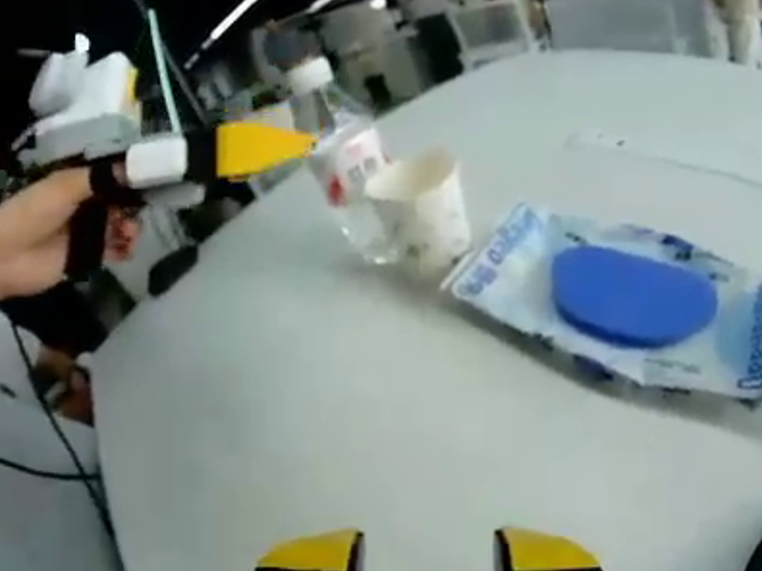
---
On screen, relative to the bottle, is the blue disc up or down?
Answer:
down
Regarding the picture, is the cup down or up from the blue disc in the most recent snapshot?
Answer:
up
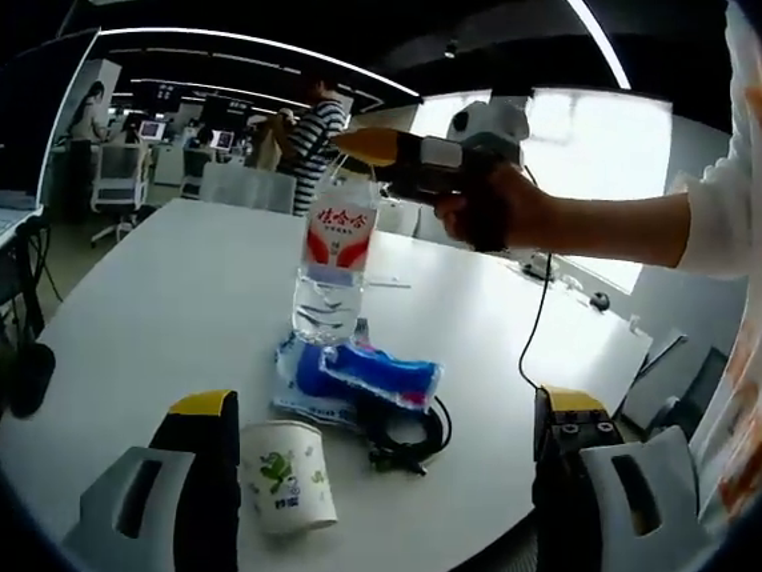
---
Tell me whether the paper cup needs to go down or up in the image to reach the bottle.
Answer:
up
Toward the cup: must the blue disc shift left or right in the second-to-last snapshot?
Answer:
left
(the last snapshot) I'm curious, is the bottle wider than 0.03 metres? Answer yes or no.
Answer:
Yes
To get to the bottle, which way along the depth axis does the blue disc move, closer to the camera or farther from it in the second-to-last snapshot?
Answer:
farther
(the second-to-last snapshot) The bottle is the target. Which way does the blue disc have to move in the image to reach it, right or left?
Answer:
left
